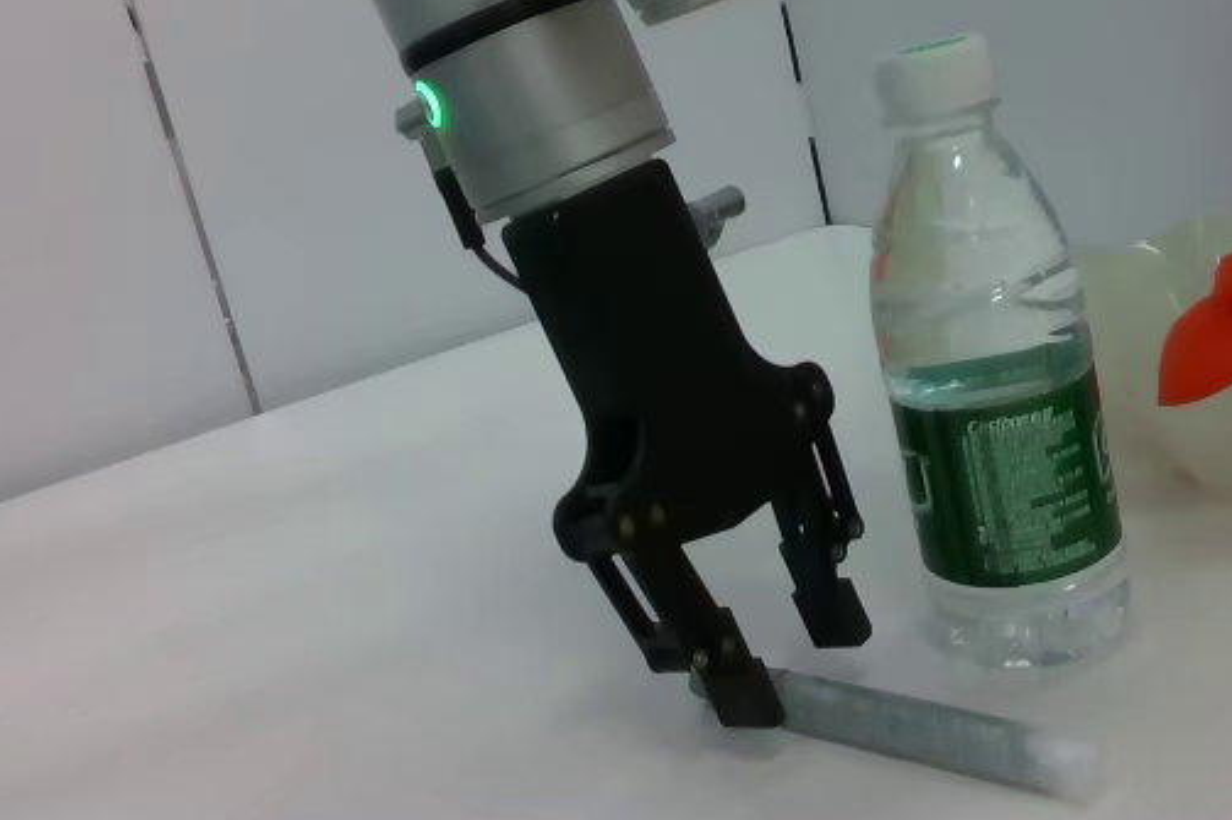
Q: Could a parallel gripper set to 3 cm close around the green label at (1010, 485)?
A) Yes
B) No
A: B)
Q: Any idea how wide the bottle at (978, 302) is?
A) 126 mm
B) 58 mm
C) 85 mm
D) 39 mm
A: B)
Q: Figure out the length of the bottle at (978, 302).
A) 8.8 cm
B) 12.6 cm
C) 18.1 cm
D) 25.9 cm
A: C)
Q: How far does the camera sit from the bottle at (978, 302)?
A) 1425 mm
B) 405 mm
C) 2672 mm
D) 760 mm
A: B)
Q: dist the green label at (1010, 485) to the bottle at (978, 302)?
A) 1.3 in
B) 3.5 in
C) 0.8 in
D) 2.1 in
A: D)
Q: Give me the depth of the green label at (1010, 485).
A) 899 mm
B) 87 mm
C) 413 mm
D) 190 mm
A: C)
